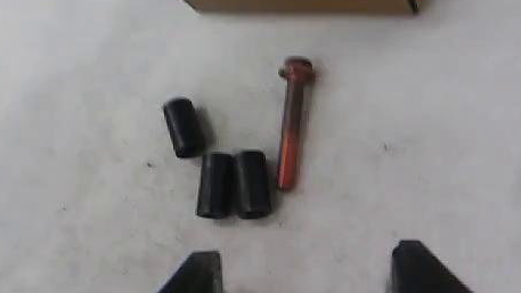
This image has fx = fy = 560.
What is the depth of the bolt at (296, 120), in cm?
31.1
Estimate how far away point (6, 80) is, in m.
0.414
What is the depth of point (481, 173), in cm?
26.1
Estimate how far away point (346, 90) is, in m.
0.305
